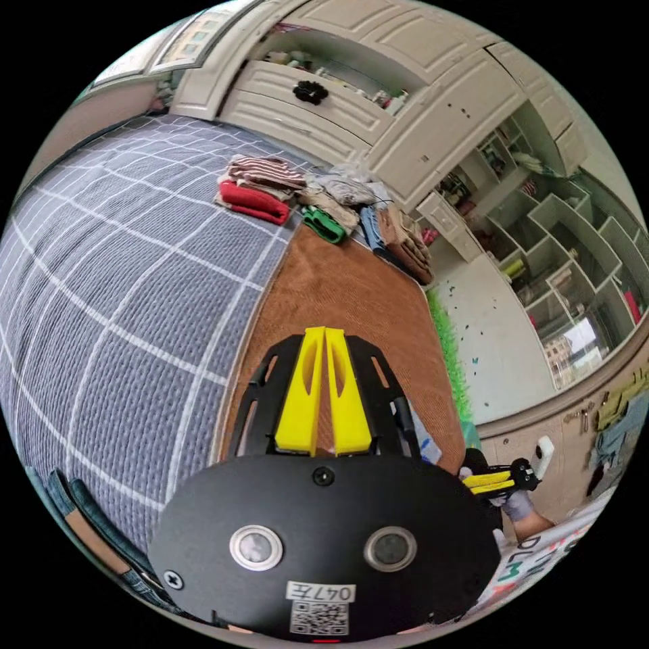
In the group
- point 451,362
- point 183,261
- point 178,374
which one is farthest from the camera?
point 451,362

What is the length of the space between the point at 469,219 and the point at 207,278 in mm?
3174

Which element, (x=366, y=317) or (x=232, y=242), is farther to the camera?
(x=366, y=317)

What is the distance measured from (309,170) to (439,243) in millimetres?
2215

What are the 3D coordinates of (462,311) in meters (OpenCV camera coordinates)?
(1.730, -0.218, 2.068)

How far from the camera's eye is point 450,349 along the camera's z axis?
2.071 metres

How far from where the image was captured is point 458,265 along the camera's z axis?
225.3 cm

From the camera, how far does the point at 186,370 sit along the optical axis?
1.010ft

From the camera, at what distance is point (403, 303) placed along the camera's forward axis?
925mm

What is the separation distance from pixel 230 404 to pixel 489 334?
2.406 meters

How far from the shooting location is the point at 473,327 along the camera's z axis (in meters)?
1.870

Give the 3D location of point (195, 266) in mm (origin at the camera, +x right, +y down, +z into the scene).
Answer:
(-353, -168, 425)

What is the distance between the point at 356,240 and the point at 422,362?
725mm

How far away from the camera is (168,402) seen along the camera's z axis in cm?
26.0

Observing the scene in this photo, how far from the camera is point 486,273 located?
182.8cm

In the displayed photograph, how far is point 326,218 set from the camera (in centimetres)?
80.0

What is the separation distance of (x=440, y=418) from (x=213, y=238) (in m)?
1.047

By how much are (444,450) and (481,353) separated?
171.3cm

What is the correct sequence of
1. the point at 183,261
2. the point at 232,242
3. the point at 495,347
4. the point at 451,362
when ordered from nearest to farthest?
1. the point at 183,261
2. the point at 232,242
3. the point at 495,347
4. the point at 451,362

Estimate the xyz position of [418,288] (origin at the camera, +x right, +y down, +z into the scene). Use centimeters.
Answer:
(60.0, -26.7, 114.9)

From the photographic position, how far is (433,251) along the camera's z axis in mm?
2532

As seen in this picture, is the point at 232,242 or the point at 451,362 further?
the point at 451,362

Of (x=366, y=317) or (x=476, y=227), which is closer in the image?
(x=366, y=317)
